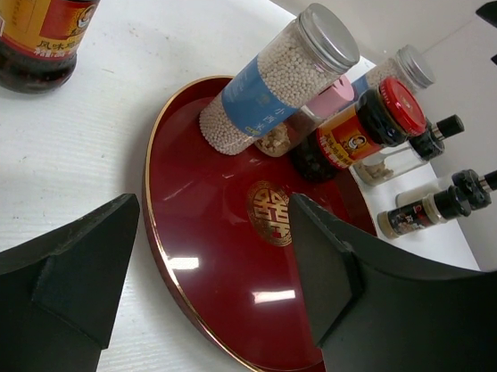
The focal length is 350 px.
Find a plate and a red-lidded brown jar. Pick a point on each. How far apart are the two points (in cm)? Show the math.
Plate: pixel (216, 218), depth ≈ 30.9 cm
Red-lidded brown jar: pixel (386, 115), depth ≈ 33.3 cm
Difference in the image plane ≈ 18.9 cm
Depth difference = 33.3 - 30.9 = 2.4 cm
Straight-line distance = √(difference in the image plane² + depth difference²) = √(18.9² + 2.4²) = 19.1 cm
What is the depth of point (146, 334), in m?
0.231
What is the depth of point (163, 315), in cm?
24.4
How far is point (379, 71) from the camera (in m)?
0.435
